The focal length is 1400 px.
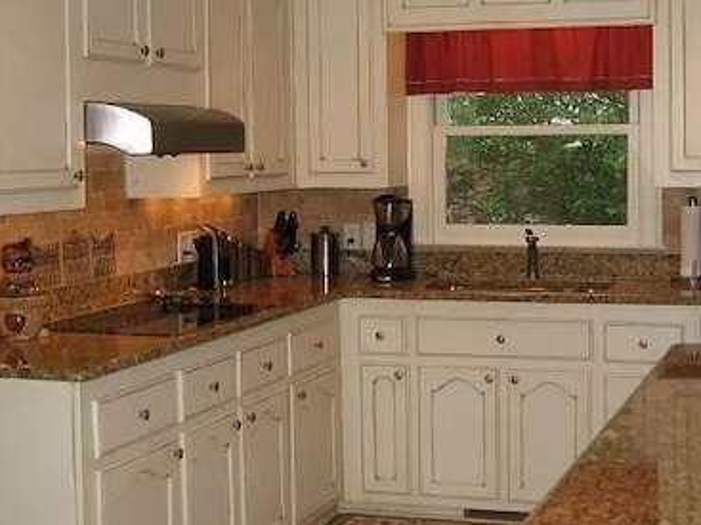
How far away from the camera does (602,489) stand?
2.31 metres

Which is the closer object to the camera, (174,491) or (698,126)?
(174,491)

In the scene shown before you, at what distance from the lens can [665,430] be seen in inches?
108

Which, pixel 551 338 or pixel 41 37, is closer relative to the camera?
pixel 41 37

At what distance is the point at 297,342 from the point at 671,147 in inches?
63.8

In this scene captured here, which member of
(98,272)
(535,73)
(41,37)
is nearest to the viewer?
(41,37)

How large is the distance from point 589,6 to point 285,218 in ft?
5.02

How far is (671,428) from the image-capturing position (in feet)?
9.01

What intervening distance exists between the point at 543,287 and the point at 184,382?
191cm

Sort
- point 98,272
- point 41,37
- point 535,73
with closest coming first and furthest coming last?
point 41,37 < point 98,272 < point 535,73

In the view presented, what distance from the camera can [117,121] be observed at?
4.14m

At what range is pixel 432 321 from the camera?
531cm

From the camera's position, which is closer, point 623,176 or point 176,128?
point 176,128

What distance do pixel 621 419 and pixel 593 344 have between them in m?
2.29

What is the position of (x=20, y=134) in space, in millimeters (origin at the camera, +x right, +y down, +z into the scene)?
(-904, -351, 3882)

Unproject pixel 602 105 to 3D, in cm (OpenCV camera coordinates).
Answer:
(106, -66, 585)

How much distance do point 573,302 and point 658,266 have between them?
2.24 feet

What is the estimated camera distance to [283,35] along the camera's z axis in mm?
5578

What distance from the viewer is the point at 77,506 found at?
3.63 meters

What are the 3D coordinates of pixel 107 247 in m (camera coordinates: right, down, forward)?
(-0.83, -0.05, 4.86)

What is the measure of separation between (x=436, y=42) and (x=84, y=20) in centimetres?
204

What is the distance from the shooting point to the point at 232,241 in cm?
551

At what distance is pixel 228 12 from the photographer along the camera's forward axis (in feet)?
16.6
